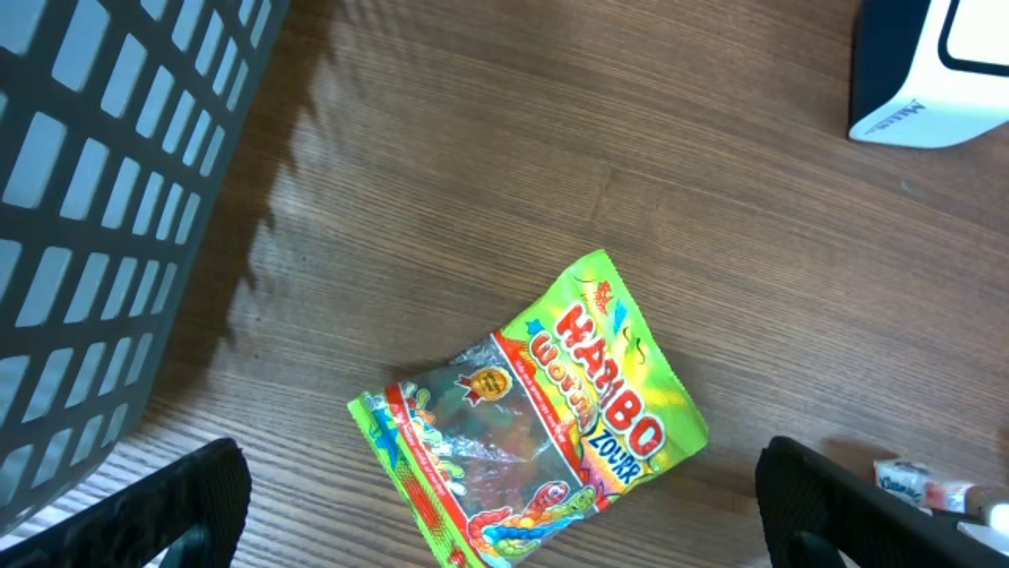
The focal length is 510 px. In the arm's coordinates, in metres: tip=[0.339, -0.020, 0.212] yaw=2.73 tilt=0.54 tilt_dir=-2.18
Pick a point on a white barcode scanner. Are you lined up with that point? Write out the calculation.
White barcode scanner: at (930, 65)
Going straight down, the gripper lands at: (461, 369)
Gap right in the picture ≈ 0.270 m
Gap up in the picture ≈ 0.181 m
Picture right, in the arm's axes = (cos(yaw), sin(yaw)) = (cos(2.73), sin(2.73)) = (-0.916, 0.400)
Picture up, in the arm's axes = (-sin(yaw), cos(yaw)) = (-0.400, -0.916)
Move = gap right × picture right + gap up × picture up = 0.270 × (-0.916, 0.400) + 0.181 × (-0.400, -0.916) = (-0.320, -0.058) m
Goal = tip + move = (0.339, -0.020) + (-0.320, -0.058) = (0.019, -0.078) m
Length of the move = √((-0.320)² + (-0.058)²) = 0.325 m
Lined up (within 0.02 m)? 0.325 ≥ 0.02, so no
